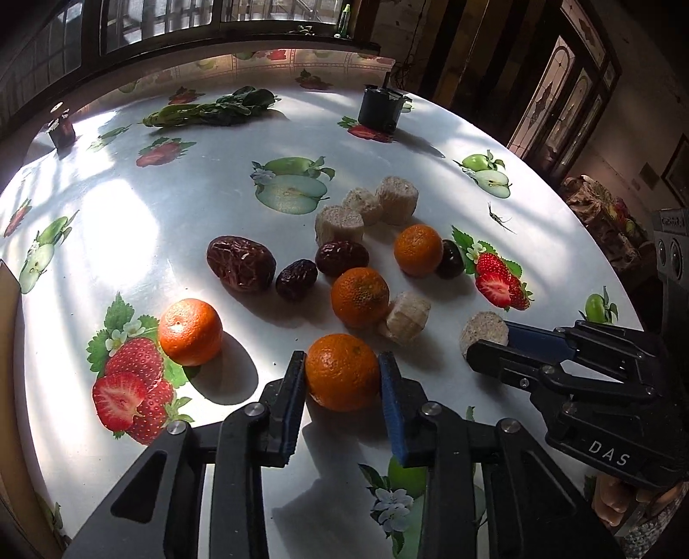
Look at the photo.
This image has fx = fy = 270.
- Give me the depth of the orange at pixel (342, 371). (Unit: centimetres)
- The depth is 10.1 centimetres.
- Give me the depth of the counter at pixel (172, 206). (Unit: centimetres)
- The depth is 17.3 centimetres.
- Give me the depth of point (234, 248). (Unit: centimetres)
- The depth is 13.2 centimetres.
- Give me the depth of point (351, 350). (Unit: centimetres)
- The depth is 10.8 centimetres.
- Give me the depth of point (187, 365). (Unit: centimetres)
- The depth is 10.6 centimetres.
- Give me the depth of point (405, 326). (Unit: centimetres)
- The depth is 12.8 centimetres.
